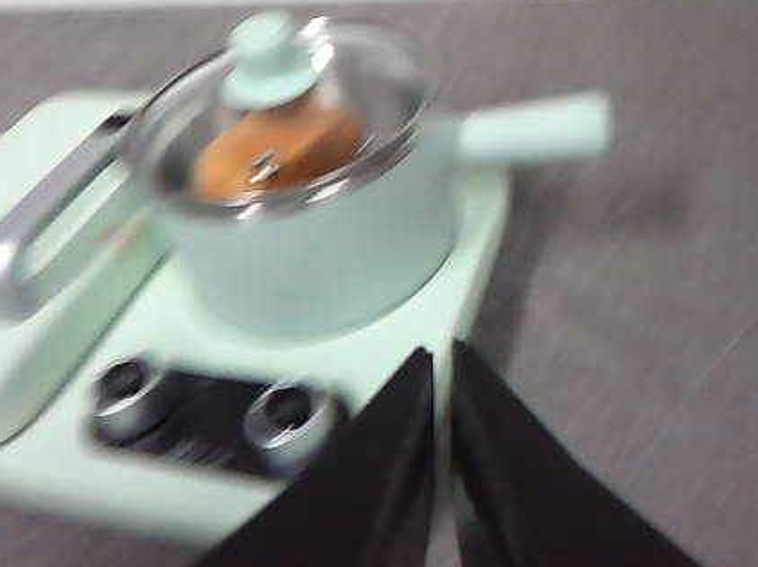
In reality, the mint-green knob located at (273, 72) is 4 cm wide.
The object referred to as the lid located at (358, 65) is roughly 15 cm long.
The mint-green knob located at (273, 72) sits 38 cm from the camera.
From the lens, the lid located at (358, 65) is about 44 cm away.
